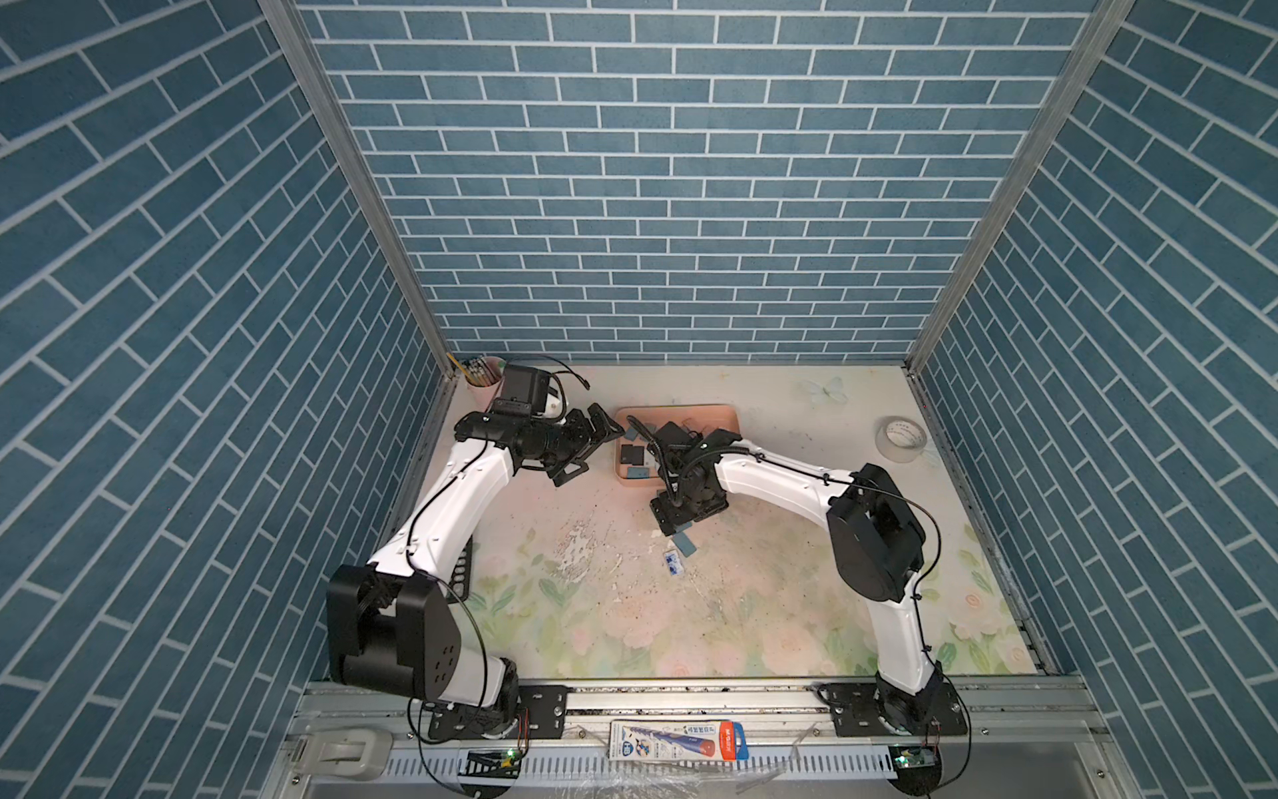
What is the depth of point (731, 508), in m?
0.984
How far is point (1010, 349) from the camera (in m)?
0.935
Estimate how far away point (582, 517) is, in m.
0.967
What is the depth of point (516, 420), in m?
0.599
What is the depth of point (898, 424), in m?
1.082
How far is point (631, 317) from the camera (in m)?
1.160
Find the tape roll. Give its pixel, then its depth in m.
(900, 439), 1.101 m
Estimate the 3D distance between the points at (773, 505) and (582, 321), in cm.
72.3
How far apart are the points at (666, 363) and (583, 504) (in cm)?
45.3
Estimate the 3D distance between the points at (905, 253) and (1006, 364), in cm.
30.0
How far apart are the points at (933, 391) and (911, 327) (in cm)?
16.9
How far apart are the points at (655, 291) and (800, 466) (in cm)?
62.8
